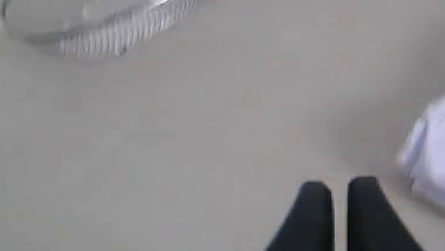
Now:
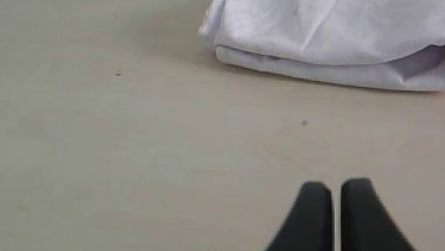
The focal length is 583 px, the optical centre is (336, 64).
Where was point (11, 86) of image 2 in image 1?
[222, 180]
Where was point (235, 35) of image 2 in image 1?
[435, 173]
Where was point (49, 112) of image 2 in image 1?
[255, 221]
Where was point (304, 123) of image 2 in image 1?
out of view
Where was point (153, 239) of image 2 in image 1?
out of view
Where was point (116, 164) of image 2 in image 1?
out of view
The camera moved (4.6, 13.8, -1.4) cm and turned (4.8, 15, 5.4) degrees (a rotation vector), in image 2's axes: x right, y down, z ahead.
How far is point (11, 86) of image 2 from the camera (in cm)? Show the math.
Same point in image 1: (222, 180)
Lens distortion: small
Corrected for the turn = (222, 180) rotated by (-4.8, -15, -5.4) degrees = (62, 264)
Shift in y = 264 - 86 = 178 px
Pixels from centre = 264 - 64 = 200 px
Depth = (focal length * move down - pixels from centre * move ahead) / shift = (583 * 13.8 - 200 * (-1.4)) / 178 = (8045.4 - (-280)) / 178 = 8325.4 / 178 = 46.8 cm
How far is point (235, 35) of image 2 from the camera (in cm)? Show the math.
Same point in image 1: (435, 173)
Lens distortion: small
Corrected for the turn = (435, 173) rotated by (-4.8, -15, -5.4) degrees = (294, 220)
Shift in y = 220 - 35 = 185 px
Pixels from centre = 220 - 64 = 156 px
Depth = (focal length * move down - pixels from centre * move ahead) / shift = (583 * 13.8 - 156 * (-1.4)) / 185 = (8045.4 - (-218.4)) / 185 = 8263.8 / 185 = 44.7 cm
